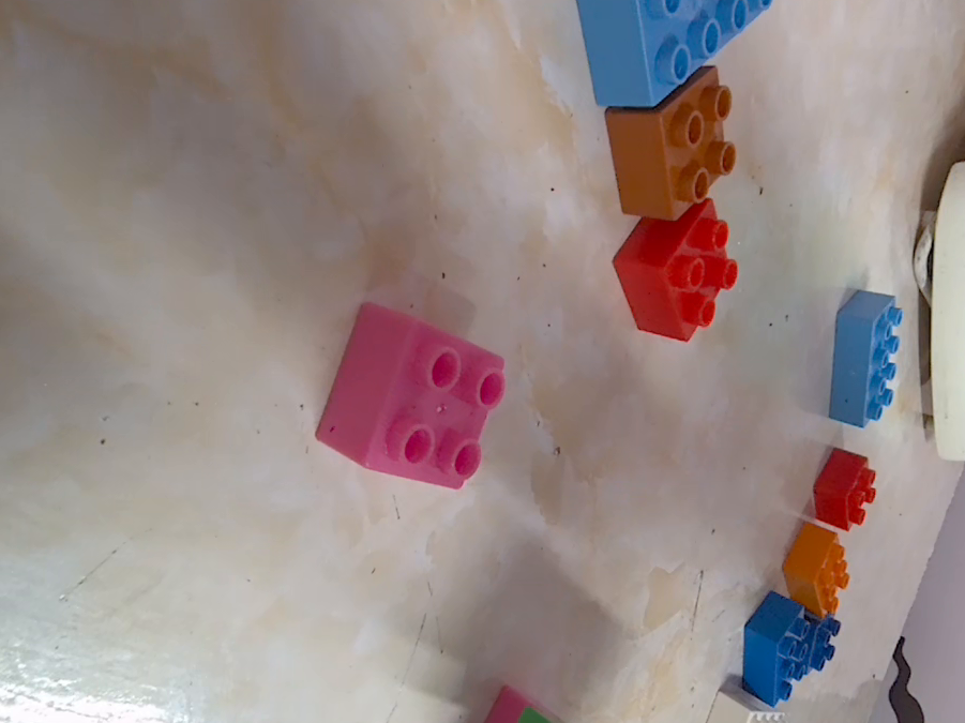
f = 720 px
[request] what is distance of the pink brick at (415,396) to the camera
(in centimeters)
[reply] 15 centimeters
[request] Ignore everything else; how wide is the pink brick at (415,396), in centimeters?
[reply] 3 centimeters
